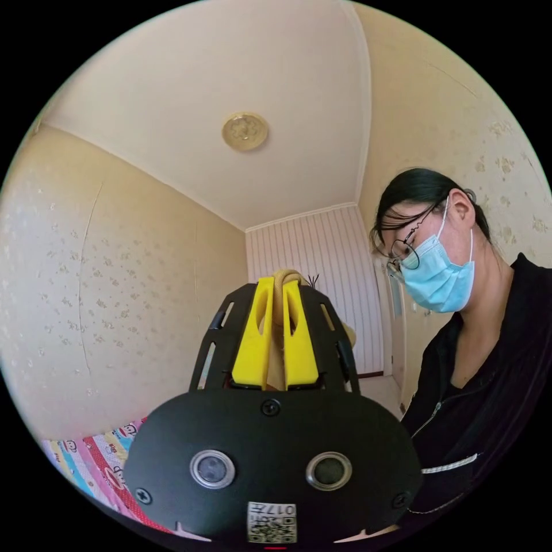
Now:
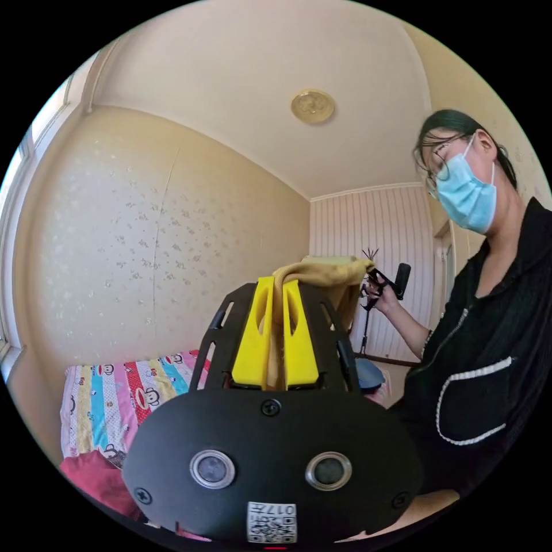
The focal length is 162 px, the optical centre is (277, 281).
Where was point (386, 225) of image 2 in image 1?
[323, 248]
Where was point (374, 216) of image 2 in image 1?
[311, 241]
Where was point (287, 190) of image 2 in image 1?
[220, 223]
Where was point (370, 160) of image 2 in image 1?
[304, 187]
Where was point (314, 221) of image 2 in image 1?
[251, 252]
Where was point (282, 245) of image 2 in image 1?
[218, 283]
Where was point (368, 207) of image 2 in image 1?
[304, 233]
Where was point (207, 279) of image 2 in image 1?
[140, 337]
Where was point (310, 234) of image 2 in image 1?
[248, 266]
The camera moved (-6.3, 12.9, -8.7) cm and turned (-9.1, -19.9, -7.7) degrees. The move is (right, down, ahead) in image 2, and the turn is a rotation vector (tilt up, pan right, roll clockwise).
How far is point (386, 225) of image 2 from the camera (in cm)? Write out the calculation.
In image 1: (323, 248)
Lens distortion: too large to triangulate
Depth ≈ 186.3 cm
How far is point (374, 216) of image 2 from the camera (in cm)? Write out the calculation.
In image 1: (311, 241)
Lens distortion: too large to triangulate
Depth ≈ 195.2 cm
